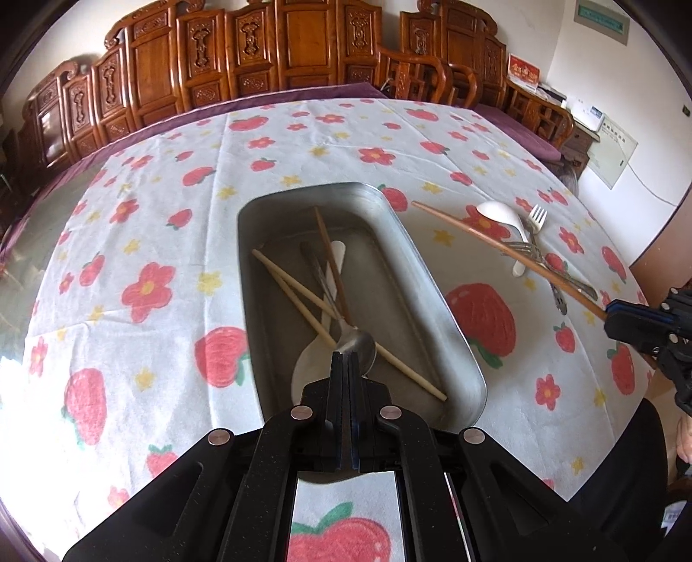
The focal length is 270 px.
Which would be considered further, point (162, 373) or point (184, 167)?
point (184, 167)

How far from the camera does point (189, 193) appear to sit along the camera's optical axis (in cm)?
28.9

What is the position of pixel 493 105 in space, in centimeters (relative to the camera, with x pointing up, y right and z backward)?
(111.9, 87.7, -109.3)

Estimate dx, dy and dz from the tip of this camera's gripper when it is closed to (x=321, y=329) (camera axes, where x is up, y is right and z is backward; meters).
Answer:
(0.010, -0.016, -0.057)

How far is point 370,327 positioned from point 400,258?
0.059 meters

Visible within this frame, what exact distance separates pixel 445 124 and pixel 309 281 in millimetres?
509

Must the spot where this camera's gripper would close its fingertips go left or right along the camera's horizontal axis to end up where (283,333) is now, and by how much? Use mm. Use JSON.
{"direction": "left", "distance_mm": 47}

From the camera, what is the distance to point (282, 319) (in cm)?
20.3

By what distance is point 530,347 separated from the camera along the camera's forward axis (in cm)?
20.2

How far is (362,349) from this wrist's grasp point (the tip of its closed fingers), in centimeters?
2.8

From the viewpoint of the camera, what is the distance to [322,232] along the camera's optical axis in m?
0.224

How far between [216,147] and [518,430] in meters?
0.541

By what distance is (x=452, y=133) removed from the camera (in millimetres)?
444

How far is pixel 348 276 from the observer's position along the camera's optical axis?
0.229 metres

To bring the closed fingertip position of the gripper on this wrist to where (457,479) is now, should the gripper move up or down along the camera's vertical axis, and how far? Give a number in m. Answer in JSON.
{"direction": "down", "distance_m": 0.020}

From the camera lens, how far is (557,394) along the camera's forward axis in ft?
0.577

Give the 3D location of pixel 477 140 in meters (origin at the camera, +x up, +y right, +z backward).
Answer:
(0.324, 0.279, -0.443)

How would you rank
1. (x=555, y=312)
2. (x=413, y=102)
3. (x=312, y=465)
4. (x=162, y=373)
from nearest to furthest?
(x=312, y=465)
(x=162, y=373)
(x=555, y=312)
(x=413, y=102)

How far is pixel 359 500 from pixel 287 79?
1328mm

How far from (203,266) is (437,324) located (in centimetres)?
21.0

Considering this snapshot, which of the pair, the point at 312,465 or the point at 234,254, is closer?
the point at 312,465

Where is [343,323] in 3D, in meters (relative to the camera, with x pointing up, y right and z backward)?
(-0.021, -0.001, -0.188)

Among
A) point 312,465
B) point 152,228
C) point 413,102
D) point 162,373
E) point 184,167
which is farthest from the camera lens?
point 413,102

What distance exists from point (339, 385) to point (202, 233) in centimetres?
23.8

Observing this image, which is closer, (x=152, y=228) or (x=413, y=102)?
(x=152, y=228)

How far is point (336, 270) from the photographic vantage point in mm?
210

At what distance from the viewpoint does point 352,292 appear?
0.220 meters
